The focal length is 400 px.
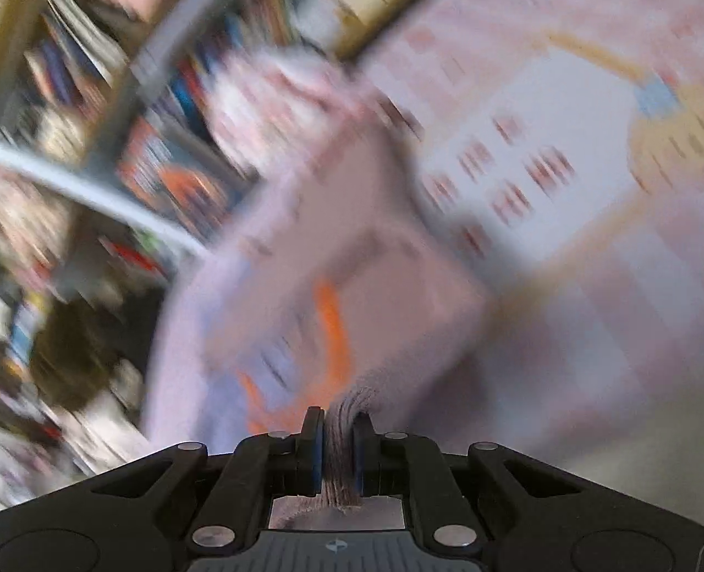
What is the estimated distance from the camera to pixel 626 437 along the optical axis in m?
0.146

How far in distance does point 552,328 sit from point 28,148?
0.874 m

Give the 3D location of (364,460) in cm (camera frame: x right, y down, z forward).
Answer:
(0.3, 4.0, 8.9)

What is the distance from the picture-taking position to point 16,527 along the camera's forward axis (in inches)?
1.61

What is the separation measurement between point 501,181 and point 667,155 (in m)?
0.122

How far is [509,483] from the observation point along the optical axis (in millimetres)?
67

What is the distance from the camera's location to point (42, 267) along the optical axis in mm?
819

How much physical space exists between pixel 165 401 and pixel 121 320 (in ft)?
1.135

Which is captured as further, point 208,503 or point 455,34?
point 455,34

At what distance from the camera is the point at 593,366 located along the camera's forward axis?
6.86 inches

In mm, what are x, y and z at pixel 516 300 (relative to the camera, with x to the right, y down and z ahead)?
(96, 7, 226)

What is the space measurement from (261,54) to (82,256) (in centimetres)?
85.3

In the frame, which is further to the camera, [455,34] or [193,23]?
[193,23]

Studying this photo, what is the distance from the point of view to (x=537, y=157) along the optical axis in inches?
9.95

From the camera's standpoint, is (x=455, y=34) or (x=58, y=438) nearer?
(x=455, y=34)

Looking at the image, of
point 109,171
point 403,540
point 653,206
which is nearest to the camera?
point 403,540

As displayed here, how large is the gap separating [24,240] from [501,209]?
0.907 metres

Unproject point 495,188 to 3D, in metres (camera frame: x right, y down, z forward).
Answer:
(0.102, -0.070, 0.274)

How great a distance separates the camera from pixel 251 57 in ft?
1.762

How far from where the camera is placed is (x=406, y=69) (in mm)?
460

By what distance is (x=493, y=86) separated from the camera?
320 millimetres

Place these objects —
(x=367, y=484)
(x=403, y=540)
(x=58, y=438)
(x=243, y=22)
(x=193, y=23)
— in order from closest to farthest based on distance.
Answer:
1. (x=403, y=540)
2. (x=367, y=484)
3. (x=193, y=23)
4. (x=243, y=22)
5. (x=58, y=438)

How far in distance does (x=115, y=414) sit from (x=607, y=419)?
2.838 ft
